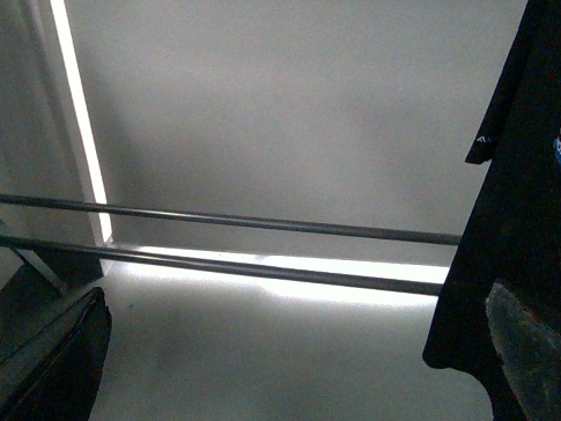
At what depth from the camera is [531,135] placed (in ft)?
2.120

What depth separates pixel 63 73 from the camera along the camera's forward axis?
140.2 cm

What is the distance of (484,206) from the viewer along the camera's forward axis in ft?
2.403

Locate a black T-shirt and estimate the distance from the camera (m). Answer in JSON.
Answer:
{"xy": [538, 199], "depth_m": 0.657}

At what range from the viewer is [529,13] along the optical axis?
59.6 centimetres

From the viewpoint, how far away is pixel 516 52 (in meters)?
0.623

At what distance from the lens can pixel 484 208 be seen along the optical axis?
2.407 ft

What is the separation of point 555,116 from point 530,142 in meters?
0.049

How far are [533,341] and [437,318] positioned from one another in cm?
82.2

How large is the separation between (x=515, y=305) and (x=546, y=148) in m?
0.631

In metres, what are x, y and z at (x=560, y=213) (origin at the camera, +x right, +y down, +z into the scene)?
(0.359, 0.003, 0.615)

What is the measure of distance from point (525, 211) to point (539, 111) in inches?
5.64

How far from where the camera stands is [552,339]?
0.275 feet

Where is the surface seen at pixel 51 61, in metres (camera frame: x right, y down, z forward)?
(-0.723, -0.470, 1.384)

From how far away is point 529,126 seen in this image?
0.645 metres
